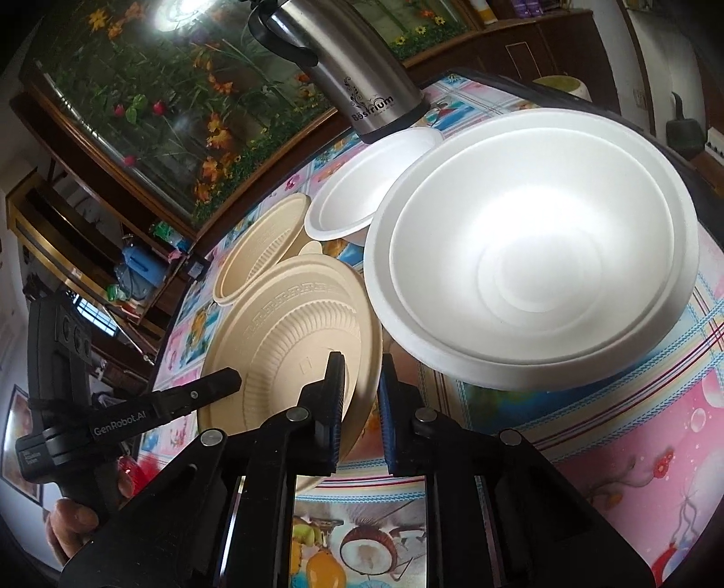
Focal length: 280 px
The picture puts the spot at pixel (149, 188) at a depth of 115.3 centimetres.
The picture puts the spot at pixel (535, 187) at a depth of 12.9 centimetres.
The picture puts the spot at pixel (373, 276) at a depth of 11.9 centimetres.
The picture puts the spot at pixel (154, 311) at a depth of 181.0 centimetres.
